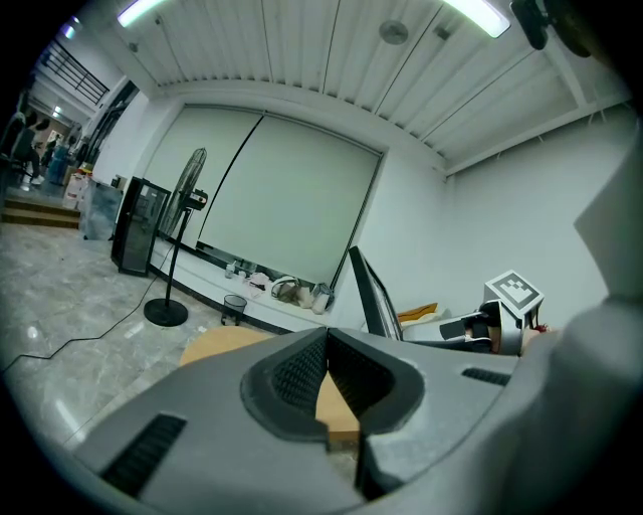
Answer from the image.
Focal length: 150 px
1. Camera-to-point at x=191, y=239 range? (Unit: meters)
1.52 metres
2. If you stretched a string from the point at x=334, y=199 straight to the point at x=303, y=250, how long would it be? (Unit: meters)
0.72 metres
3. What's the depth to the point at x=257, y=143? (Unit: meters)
1.59 metres
